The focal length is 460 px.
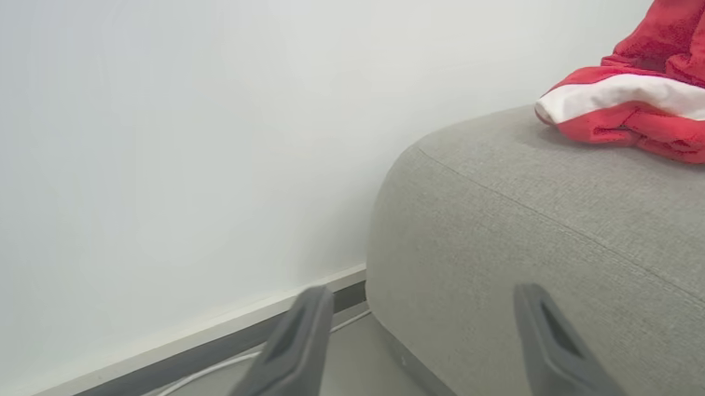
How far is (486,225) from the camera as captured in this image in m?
0.40

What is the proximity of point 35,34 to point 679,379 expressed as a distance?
1.843 feet

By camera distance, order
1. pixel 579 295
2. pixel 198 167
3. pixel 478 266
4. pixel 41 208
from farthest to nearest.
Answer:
pixel 198 167 > pixel 41 208 > pixel 478 266 > pixel 579 295

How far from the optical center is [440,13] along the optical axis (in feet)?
2.09

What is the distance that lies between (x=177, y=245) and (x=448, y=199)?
13.28 inches

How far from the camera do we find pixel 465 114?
29.61 inches

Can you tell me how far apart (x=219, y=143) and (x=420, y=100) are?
0.958 feet

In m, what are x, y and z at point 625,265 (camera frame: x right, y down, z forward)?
(0.198, 0.046, 0.300)

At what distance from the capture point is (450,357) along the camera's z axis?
449mm

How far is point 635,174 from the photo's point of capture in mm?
364

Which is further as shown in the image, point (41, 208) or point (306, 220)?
point (306, 220)

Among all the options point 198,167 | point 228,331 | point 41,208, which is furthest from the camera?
point 228,331

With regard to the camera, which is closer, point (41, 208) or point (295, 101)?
point (41, 208)

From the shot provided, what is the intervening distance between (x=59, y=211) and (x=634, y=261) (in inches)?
20.83

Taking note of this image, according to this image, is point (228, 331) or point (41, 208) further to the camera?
point (228, 331)

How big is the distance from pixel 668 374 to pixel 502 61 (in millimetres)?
589

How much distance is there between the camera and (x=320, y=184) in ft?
2.16

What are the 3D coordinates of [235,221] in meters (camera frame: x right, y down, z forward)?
(-0.144, 0.031, 0.612)

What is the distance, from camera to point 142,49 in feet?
1.57

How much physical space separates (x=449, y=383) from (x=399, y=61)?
16.55 inches

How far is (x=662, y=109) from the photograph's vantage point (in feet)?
1.22

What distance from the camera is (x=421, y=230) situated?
0.46 m

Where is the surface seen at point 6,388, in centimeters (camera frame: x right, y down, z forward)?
(-38.7, 21.3, 53.9)
